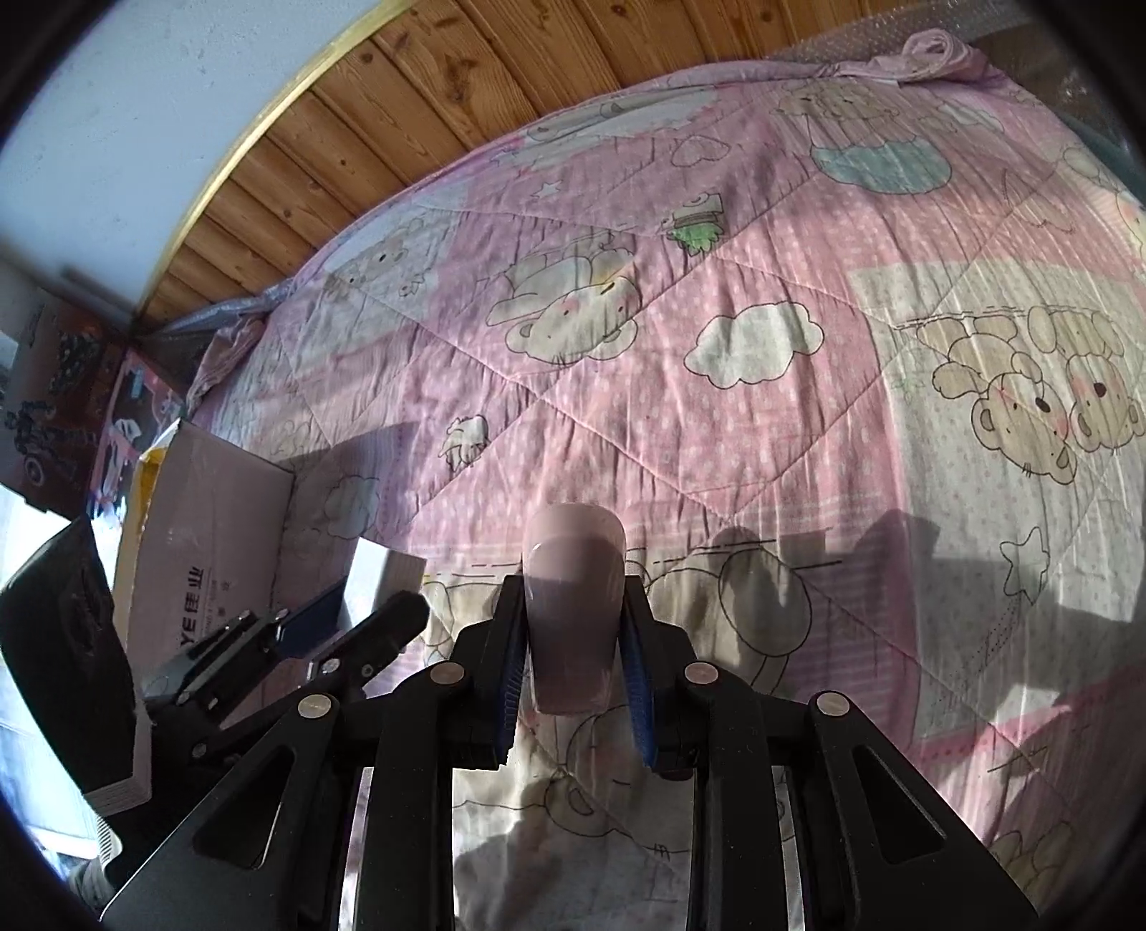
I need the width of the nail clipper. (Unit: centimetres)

2.2 centimetres

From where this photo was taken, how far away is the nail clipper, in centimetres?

10.0 centimetres

